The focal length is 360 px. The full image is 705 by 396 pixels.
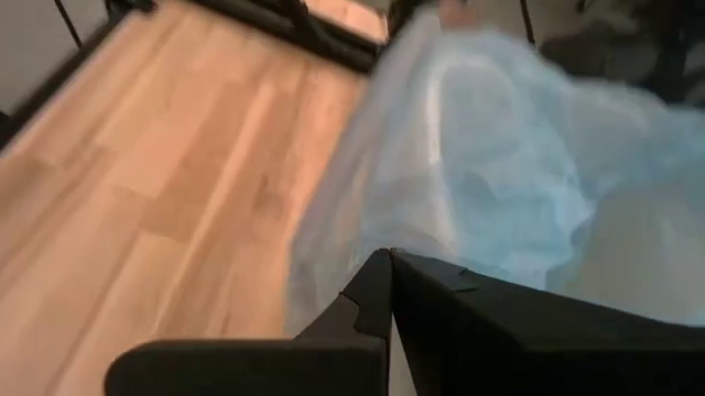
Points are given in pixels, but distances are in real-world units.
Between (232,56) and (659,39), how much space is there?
0.462 meters

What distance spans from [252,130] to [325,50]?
7.54 inches

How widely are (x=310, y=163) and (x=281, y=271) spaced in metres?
0.146

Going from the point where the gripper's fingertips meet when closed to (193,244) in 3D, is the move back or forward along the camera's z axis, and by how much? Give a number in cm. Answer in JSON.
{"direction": "forward", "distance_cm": 24.7}

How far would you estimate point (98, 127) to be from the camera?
37.8cm

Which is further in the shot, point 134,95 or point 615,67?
point 134,95

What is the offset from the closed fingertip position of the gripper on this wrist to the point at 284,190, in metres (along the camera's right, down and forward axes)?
(-0.093, -0.029, 0.314)

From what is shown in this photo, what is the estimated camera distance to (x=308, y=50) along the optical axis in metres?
0.550

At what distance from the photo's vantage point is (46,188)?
1.088 feet

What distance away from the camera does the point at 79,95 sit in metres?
0.387

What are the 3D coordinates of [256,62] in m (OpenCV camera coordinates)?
(-0.139, -0.196, 0.504)

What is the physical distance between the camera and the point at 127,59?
430 millimetres

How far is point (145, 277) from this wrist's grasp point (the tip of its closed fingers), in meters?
0.303

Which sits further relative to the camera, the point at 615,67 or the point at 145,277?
the point at 145,277

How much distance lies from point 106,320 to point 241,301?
112mm

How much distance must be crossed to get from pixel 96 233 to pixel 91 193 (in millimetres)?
44

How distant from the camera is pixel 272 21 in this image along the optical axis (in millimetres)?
528

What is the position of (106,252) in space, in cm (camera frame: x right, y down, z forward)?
(-22.8, 4.8, 32.5)

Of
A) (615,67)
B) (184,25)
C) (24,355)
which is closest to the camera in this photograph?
(615,67)

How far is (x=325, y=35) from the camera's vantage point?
0.541 metres

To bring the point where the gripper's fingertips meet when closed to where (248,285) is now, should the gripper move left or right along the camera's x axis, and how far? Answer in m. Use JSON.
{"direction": "left", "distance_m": 0.117}

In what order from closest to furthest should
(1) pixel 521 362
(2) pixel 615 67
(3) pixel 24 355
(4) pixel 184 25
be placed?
(1) pixel 521 362 → (2) pixel 615 67 → (3) pixel 24 355 → (4) pixel 184 25

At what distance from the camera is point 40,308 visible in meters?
0.289

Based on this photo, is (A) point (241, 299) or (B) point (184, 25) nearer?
(A) point (241, 299)

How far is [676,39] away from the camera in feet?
0.638

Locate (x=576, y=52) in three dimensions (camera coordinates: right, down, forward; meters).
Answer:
(0.134, -0.089, 0.213)

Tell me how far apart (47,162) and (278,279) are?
0.251m
